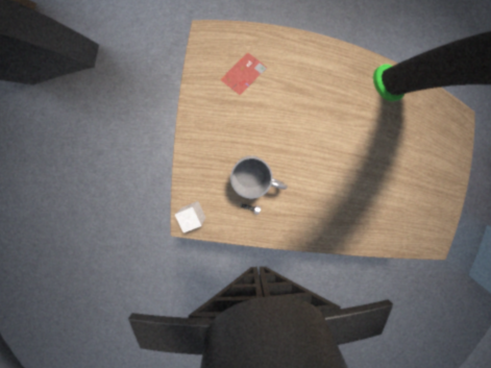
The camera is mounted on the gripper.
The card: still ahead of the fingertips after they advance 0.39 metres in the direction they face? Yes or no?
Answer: No
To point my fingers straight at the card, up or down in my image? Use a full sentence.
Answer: To face the card head-on, the arm should shift in its camera frame up.
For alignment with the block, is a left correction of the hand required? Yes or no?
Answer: Yes
